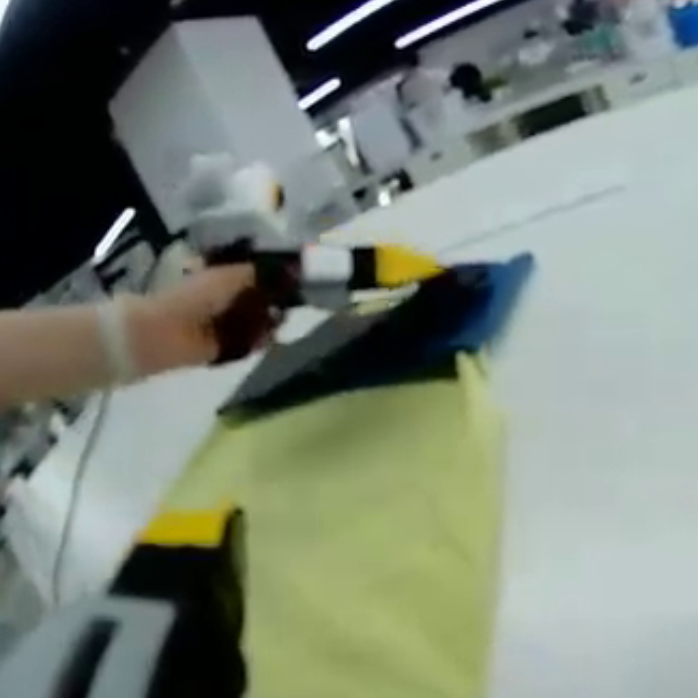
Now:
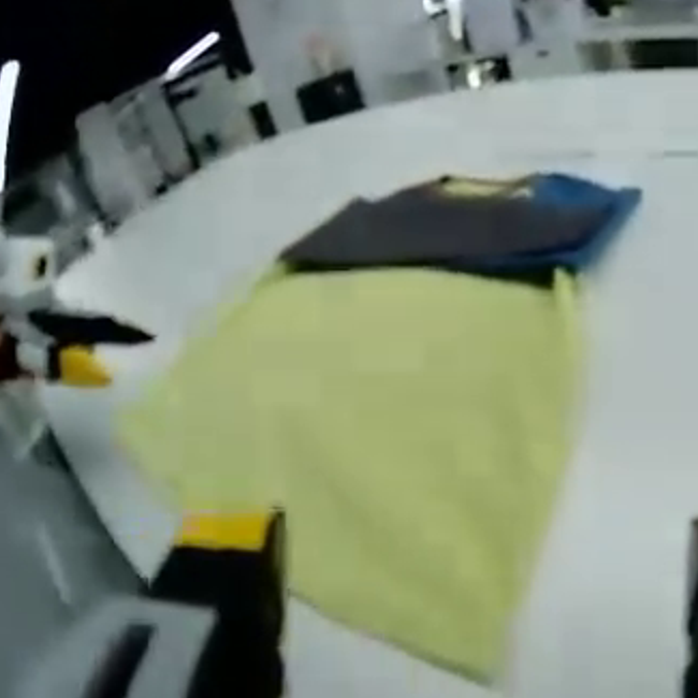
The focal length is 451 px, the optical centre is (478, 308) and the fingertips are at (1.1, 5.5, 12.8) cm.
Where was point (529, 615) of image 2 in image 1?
[489, 690]
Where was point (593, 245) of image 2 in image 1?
[492, 320]
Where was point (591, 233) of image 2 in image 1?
[486, 309]
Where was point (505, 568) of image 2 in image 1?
[459, 649]
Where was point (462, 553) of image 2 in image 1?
[416, 644]
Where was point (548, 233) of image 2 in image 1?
[445, 323]
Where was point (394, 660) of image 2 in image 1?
out of view
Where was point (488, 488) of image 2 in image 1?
[429, 579]
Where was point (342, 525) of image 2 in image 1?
[303, 644]
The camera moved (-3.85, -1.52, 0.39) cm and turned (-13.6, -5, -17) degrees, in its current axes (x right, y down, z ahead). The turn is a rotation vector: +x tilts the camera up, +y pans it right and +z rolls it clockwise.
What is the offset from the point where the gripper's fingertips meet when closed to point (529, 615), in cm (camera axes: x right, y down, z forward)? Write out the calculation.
Match in image 1: (489, 690)
Lens distortion: too large to triangulate
Estimated depth ≈ 14.3 cm
Right of the camera ≈ 2.0 cm
Down from the camera ≈ 11.8 cm
From the fingertips = (right, down, depth) − fingertips = (2.0, 11.8, 14.3) − (1.1, 5.5, 12.8) = (0.9, 6.3, 1.5) cm
If I closed now, would that point be between the fingertips? no
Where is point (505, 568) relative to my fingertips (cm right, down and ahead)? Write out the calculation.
Match in image 1: (459, 649)
Lens distortion: too large to triangulate
Estimated depth ≈ 16.0 cm
Right of the camera ≈ 1.1 cm
Down from the camera ≈ 10.5 cm
From the fingertips = (right, down, depth) − fingertips = (1.1, 10.5, 16.0) − (1.1, 5.5, 12.8) = (0.0, 5.0, 3.2) cm
If I closed now, would that point be between the fingertips? no
